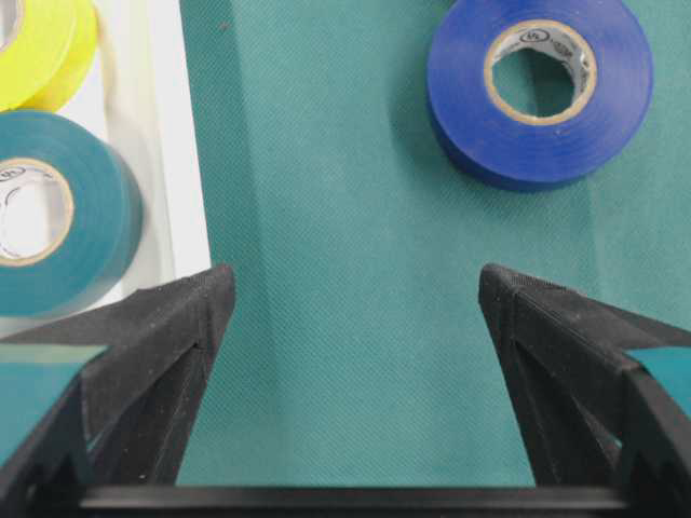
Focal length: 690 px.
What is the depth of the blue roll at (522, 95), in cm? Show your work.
Actual span ≈ 7.3 cm
Edges: (429, 95), (651, 95)
Apparent span = 651 - 429 = 222 px
Distance = focal length × actual span / apparent span = 690 × 7.3 / 222 = 22.7 cm
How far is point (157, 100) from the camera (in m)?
0.210
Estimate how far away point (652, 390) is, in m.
0.088
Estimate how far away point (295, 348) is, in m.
0.239
